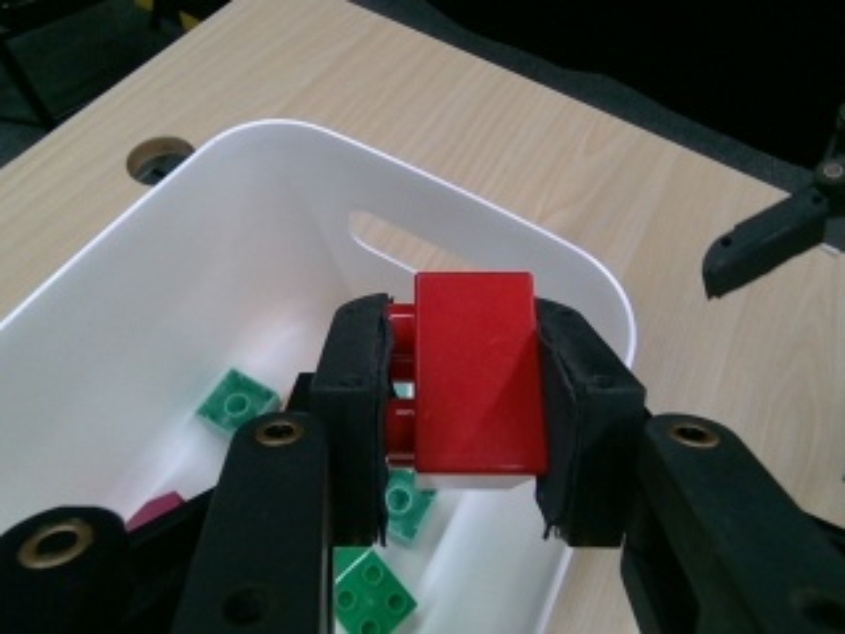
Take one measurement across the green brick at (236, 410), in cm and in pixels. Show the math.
True size ≈ 2.9 cm
Edge pixels: (222, 429), (258, 383)
Apparent size = √((258 − 222)² + (429 − 383)²) = 58 px
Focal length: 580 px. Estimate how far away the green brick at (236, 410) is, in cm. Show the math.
Distance = focal length × true size / apparent size = 580 × 2.9 / 58 = 29.0 cm
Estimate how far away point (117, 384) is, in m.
0.244
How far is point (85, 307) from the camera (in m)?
0.207
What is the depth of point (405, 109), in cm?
46.3
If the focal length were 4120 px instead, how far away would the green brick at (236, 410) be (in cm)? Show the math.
Distance = focal length × true size / apparent size = 4120 × 2.9 / 58 = 206.0 cm
